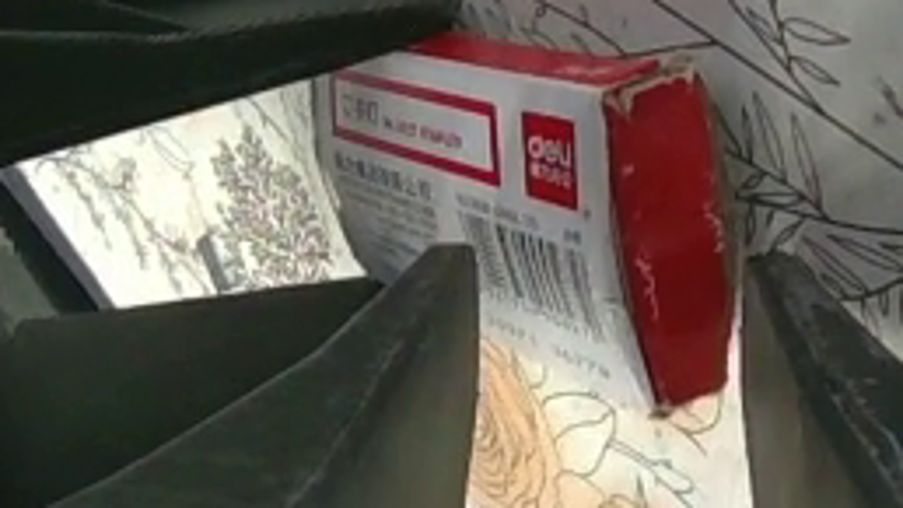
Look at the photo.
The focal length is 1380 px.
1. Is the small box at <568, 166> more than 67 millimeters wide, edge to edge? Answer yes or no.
No
